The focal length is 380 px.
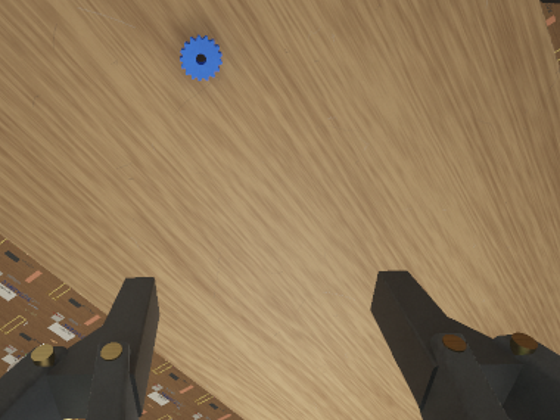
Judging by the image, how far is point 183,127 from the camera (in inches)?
12.88

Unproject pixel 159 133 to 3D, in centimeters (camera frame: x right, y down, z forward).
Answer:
(-10.7, -6.8, 32.6)

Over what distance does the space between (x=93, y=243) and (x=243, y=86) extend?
21.9 centimetres

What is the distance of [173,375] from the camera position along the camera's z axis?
1.851m

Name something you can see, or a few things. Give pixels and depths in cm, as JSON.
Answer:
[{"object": "gear", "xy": [198, 49], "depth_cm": 28.6}]

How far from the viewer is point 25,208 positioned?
337 mm

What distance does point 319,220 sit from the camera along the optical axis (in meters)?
0.405

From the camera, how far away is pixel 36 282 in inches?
56.44

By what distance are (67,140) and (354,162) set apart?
264mm

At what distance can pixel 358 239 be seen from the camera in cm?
42.7

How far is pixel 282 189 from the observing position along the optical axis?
1.241 ft

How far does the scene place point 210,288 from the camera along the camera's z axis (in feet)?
1.403

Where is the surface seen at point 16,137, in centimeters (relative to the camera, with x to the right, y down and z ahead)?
(-23.0, -6.3, 30.2)

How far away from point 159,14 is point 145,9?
0.011m
